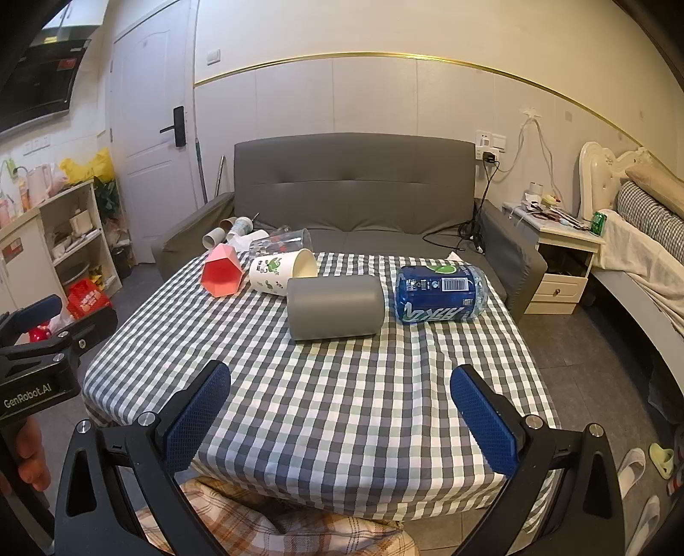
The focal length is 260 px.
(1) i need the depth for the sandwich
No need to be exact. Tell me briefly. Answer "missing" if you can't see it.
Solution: missing
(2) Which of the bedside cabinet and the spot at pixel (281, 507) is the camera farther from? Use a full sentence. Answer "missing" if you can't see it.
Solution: From the camera's viewpoint, the farther of the bedside cabinet and the spot at pixel (281, 507) is the bedside cabinet.
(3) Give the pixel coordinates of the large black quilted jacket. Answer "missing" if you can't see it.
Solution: missing
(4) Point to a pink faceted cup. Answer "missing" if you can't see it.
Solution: (223, 273)
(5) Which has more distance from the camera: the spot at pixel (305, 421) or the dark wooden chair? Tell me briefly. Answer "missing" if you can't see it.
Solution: missing
